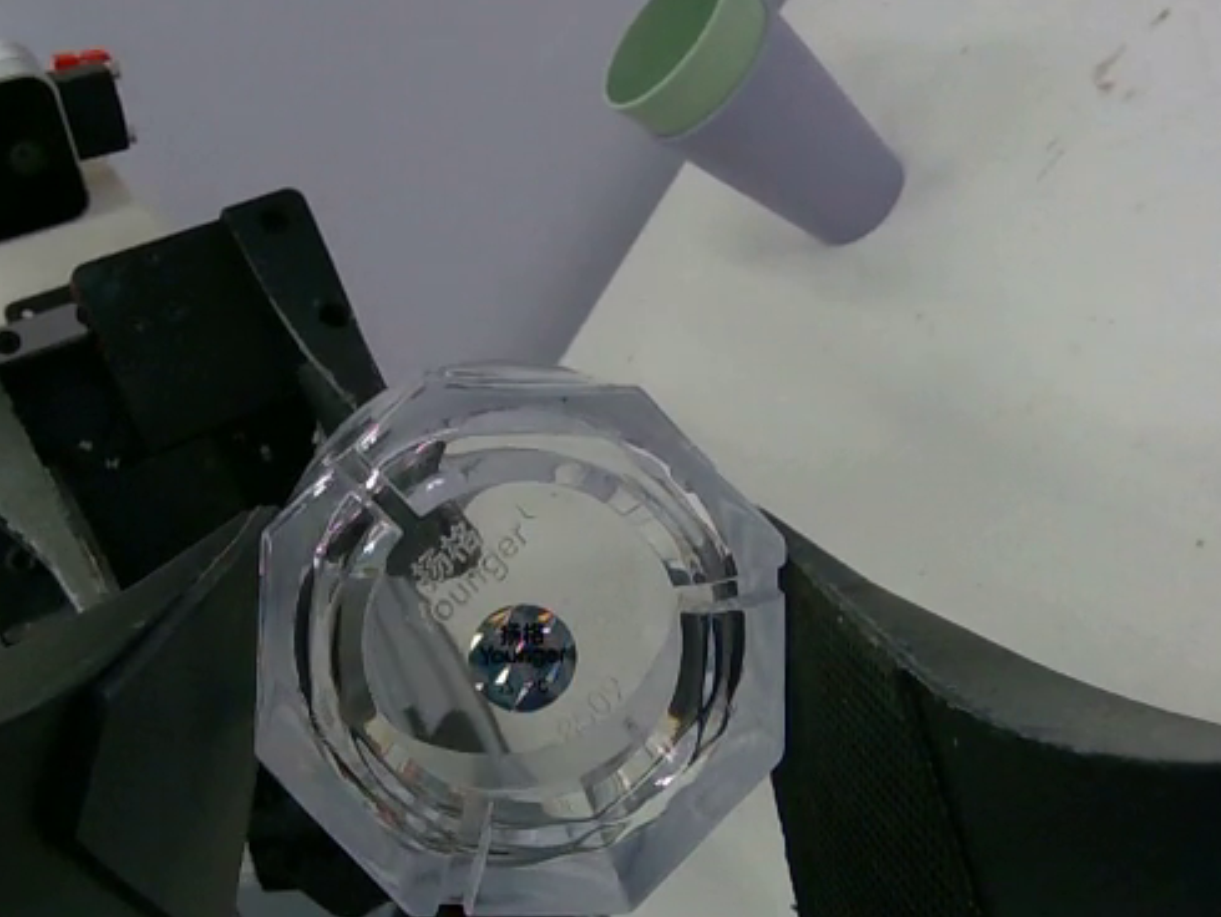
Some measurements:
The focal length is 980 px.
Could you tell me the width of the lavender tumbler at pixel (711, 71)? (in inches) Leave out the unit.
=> 2.9
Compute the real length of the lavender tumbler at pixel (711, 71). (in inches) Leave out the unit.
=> 6.7
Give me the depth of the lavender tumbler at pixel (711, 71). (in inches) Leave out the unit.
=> 17.8
